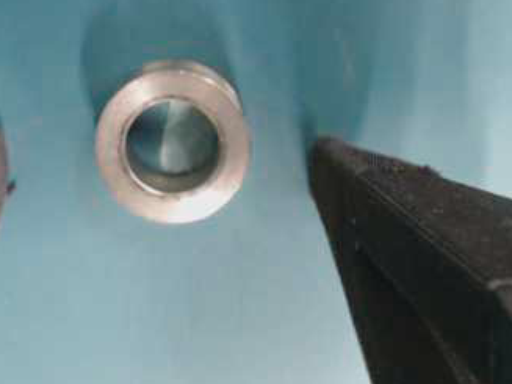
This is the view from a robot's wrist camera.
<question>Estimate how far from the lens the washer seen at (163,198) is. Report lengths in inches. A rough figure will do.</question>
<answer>Roughly 5 in</answer>
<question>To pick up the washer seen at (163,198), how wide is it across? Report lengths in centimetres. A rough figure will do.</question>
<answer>Roughly 2 cm</answer>
